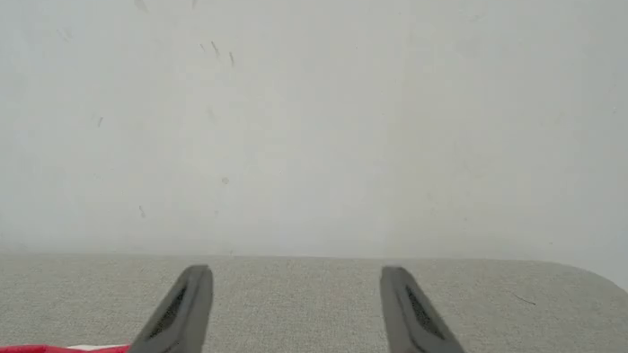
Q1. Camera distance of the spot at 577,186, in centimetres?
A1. 55.1 cm

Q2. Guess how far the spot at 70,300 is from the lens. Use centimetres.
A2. 38.1 cm

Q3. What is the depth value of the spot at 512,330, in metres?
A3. 0.348 m

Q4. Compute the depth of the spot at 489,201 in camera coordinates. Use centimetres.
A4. 56.6 cm

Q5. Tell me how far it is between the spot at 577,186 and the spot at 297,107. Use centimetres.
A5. 35.5 cm

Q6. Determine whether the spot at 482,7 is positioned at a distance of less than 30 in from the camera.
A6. yes

